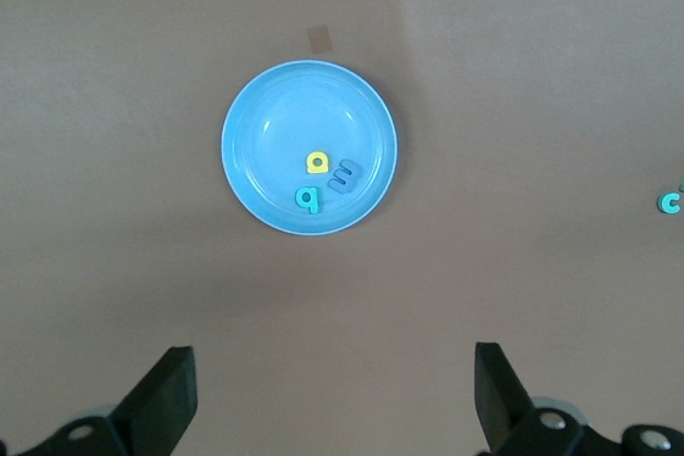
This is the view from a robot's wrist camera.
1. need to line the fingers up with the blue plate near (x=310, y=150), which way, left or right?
My answer: left.
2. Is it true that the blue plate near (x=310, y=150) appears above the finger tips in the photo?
Yes.
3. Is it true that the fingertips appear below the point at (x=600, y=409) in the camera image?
No.
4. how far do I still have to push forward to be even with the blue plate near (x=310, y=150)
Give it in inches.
I'd say 15.5 inches.
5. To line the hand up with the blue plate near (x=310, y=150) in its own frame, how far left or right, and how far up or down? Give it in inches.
Move the gripper 2.2 inches left and 2.2 inches up.
